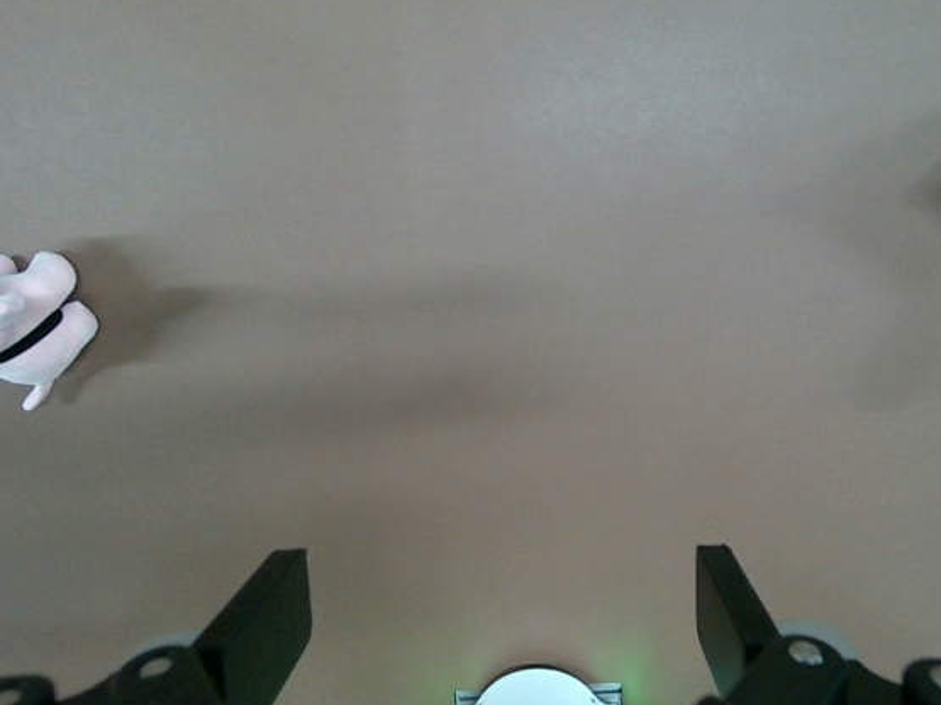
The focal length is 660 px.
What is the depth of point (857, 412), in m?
0.67
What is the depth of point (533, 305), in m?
0.64
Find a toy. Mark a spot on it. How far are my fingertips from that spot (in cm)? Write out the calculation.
Where the fingertips would meet: at (503, 556), depth ≈ 16.4 cm
Toy: at (46, 331), depth ≈ 57.6 cm
Ahead = object depth − fingertip depth = 57.6 − 16.4 = 41.2 cm
Right of the fingertips ≈ -43.3 cm
Down from the fingertips ≈ -4.8 cm
Straight-line distance = √(ahead² + right² + down²) = √(41.2² + (-43.3)² + (-4.8)²) = 60.0 cm
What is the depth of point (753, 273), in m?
0.63
